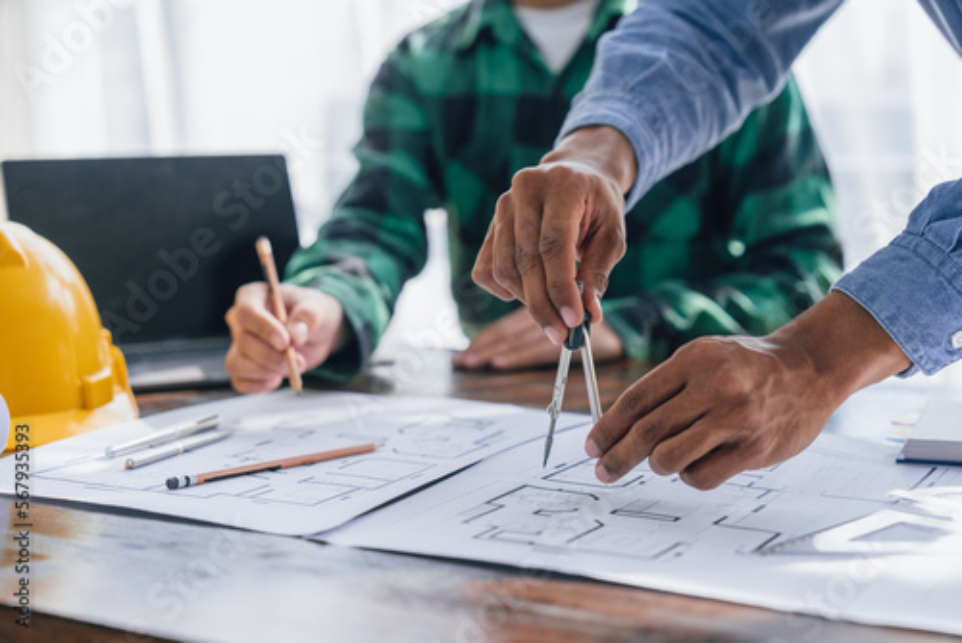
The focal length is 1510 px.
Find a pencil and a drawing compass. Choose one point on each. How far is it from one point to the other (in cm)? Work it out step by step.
Pencil: at (270, 466), depth ≈ 111.9 cm
Drawing compass: at (562, 376), depth ≈ 110.0 cm
Difference in the image plane ≈ 22.6 cm
Depth difference = 111.9 - 110.0 = 1.9 cm
Straight-line distance = √(difference in the image plane² + depth difference²) = √(22.6² + 1.9²) = 22.7 cm
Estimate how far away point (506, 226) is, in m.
1.154
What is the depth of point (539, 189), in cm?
115.0
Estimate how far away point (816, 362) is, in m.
1.012
